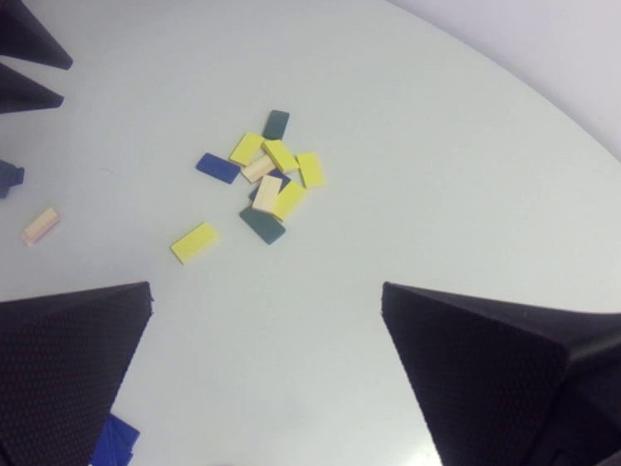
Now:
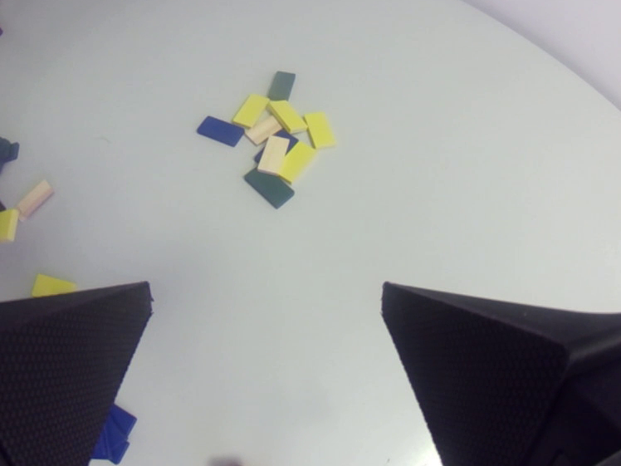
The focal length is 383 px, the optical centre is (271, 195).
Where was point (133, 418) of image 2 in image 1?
[136, 431]
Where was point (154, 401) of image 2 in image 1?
[155, 413]
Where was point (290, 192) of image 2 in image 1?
[282, 229]
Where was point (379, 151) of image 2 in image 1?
[365, 191]
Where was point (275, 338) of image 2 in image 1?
[265, 363]
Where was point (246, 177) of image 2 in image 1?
[241, 214]
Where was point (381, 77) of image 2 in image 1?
[370, 117]
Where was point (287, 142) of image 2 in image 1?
[280, 181]
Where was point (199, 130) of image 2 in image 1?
[198, 167]
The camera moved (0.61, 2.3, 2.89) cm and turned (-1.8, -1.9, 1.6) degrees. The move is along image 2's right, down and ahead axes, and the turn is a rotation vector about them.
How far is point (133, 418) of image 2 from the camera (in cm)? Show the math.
Match in image 1: (136, 431)
Lens distortion: too large to triangulate
Depth by eye ≈ 23.1 cm
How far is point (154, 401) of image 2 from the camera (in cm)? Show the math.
Match in image 1: (155, 413)
Lens distortion: too large to triangulate
Depth by eye ≈ 24.1 cm
